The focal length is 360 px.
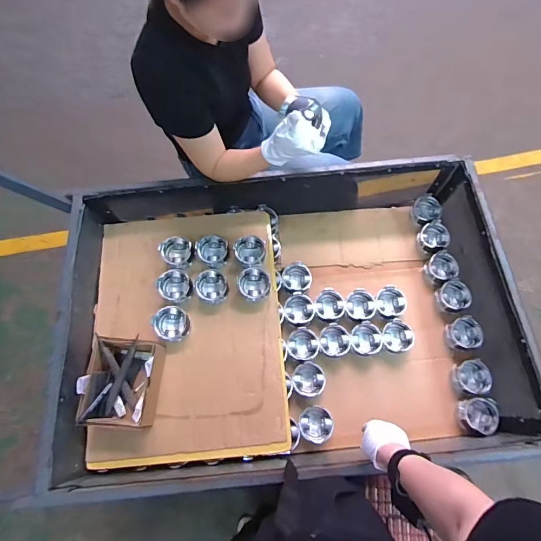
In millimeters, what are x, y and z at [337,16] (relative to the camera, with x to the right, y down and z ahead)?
(420, -1583, 2232)

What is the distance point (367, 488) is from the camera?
904mm

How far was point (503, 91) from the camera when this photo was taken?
81.78 inches

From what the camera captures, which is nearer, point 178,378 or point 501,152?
point 178,378

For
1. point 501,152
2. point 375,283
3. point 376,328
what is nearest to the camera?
point 376,328

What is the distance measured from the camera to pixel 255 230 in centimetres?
107.8

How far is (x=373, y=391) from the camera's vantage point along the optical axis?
0.98 meters

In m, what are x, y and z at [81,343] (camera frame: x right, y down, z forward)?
(-0.469, 0.180, 0.888)

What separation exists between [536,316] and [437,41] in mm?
1716

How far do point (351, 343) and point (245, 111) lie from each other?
0.71m

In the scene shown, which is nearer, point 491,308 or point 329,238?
point 491,308

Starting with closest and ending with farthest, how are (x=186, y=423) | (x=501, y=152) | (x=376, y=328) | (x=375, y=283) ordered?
(x=186, y=423) < (x=376, y=328) < (x=375, y=283) < (x=501, y=152)

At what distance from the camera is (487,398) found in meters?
0.95

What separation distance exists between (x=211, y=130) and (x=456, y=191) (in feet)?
2.34

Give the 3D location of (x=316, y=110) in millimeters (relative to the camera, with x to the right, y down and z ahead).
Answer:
(101, -353, 790)

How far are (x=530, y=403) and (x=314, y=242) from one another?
2.265 ft

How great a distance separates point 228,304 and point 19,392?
1.10m

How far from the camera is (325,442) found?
900 millimetres

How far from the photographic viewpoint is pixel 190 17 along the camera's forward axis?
0.63m

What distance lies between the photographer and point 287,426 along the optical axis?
0.89 meters

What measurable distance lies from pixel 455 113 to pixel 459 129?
112 mm

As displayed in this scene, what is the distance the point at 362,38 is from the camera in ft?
7.11

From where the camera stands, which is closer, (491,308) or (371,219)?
(491,308)
